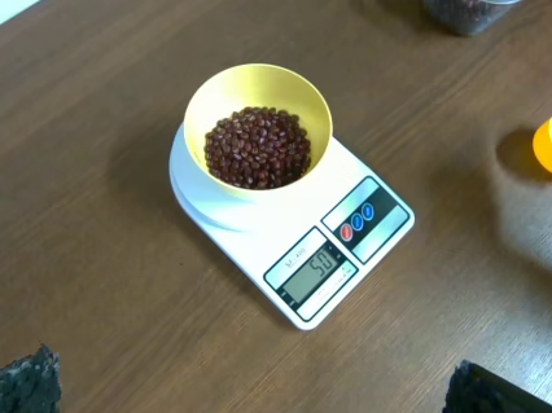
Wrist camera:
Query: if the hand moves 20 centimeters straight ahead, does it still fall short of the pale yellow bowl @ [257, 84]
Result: yep
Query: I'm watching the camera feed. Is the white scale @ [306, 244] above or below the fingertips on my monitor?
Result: In the 2D image, the white scale @ [306, 244] is above the fingertips.
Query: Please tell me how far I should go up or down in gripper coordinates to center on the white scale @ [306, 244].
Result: Move the gripper 0.100 meters down.
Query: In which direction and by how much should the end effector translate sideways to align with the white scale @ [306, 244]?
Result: It's 0.041 meters to the right.
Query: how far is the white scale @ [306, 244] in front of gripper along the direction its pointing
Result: It's 0.260 meters.
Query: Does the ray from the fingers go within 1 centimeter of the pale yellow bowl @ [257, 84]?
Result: nope
